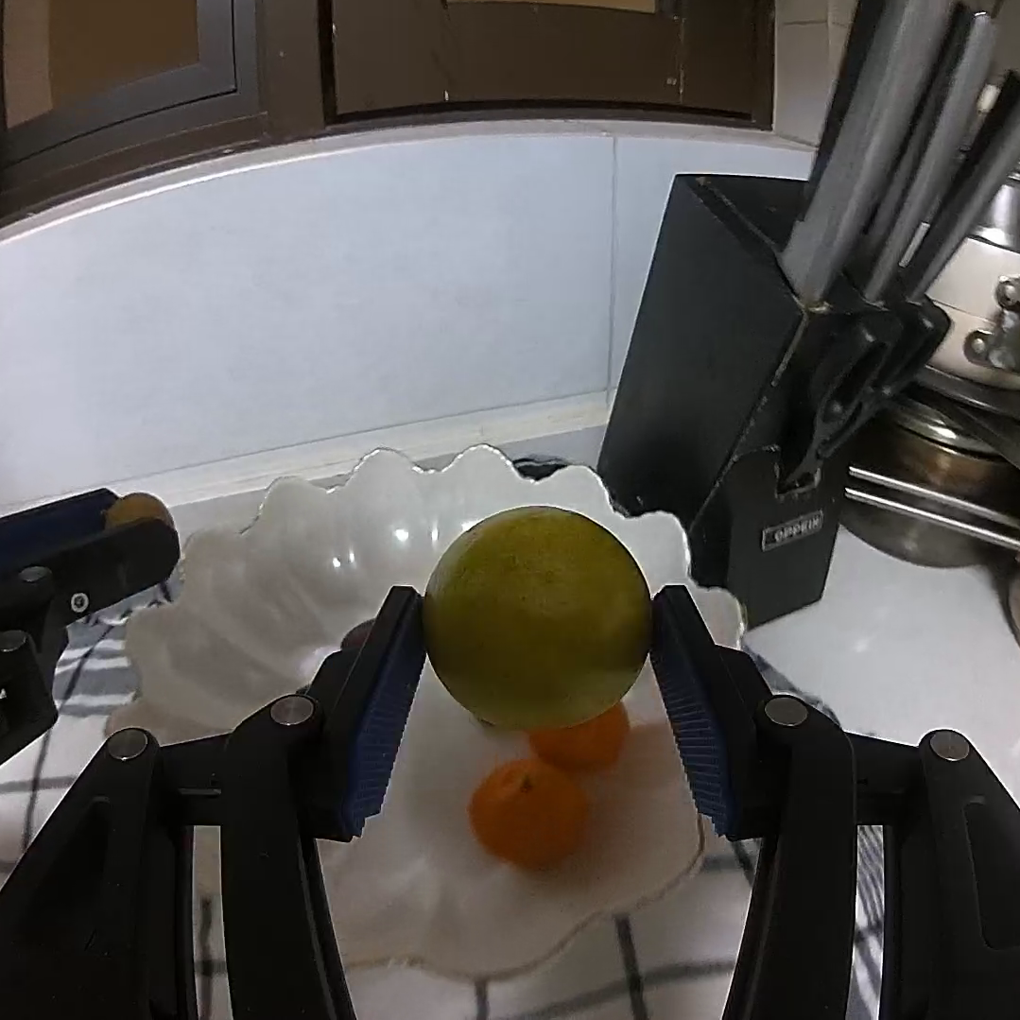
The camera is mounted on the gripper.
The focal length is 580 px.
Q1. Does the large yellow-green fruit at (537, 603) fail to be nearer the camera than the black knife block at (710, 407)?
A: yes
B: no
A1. B

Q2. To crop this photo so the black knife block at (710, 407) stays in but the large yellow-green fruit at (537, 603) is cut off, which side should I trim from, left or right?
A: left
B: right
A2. A

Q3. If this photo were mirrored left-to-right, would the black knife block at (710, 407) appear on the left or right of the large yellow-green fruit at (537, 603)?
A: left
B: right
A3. A

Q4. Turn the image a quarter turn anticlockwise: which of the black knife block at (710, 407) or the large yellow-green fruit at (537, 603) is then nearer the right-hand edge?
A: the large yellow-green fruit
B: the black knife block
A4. A

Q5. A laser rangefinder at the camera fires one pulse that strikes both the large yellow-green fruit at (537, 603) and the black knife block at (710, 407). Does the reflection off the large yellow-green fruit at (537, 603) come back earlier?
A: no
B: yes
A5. B

